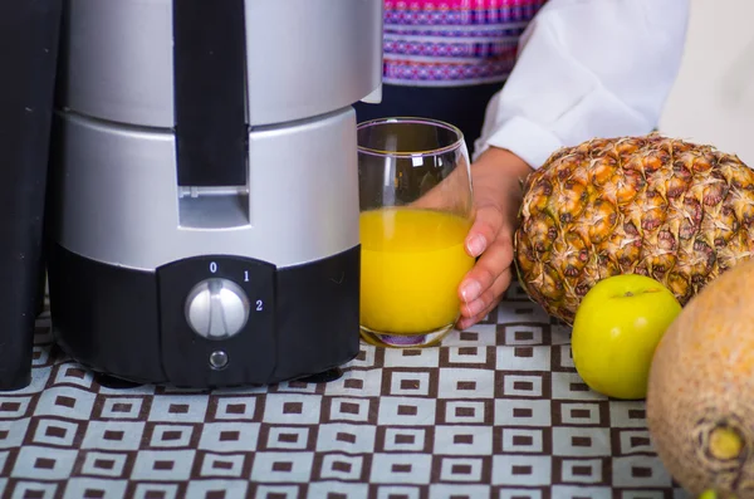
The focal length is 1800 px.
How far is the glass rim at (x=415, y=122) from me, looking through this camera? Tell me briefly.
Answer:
39.9 inches from the camera.
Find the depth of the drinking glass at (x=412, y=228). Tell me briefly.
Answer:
Around 39.3 inches.
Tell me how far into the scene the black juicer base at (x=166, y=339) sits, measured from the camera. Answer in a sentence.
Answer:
It's 36.7 inches away.
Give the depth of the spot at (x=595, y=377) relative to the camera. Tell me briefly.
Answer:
37.6 inches, roughly.
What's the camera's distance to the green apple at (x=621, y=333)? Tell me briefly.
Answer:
Somewhere near 37.1 inches.
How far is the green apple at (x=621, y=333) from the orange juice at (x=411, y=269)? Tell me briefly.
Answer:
4.9 inches
